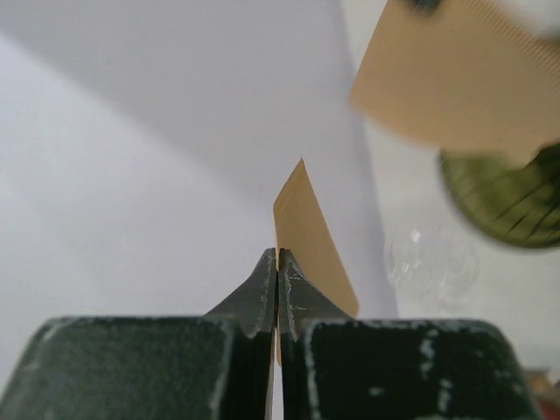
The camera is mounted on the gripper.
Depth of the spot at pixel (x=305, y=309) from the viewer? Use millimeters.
82 millimeters, roughly.
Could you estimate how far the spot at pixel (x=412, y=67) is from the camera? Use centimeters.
The spot at pixel (x=412, y=67) sits about 19.7 centimeters away.
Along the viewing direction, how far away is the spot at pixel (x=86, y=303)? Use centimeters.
53.6 centimeters.
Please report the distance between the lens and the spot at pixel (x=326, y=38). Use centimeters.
70.7 centimeters.
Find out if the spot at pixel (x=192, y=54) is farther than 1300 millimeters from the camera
no
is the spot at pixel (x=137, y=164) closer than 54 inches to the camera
yes
